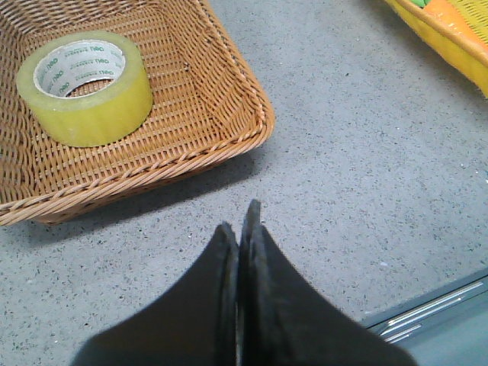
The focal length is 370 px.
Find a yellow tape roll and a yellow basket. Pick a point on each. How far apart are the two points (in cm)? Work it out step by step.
Yellow tape roll: at (97, 118), depth ≈ 32.6 cm
Yellow basket: at (458, 49), depth ≈ 37.8 cm
Gap in the image plane ≈ 35.0 cm
Depth gap = 37.8 - 32.6 = 5.2 cm
Total distance = sqrt(gap in the image plane^2 + depth gap^2) = sqrt(35.0^2 + 5.2^2) = 35.4 cm
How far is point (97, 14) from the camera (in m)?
0.482
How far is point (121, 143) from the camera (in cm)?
35.7
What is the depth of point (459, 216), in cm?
32.5
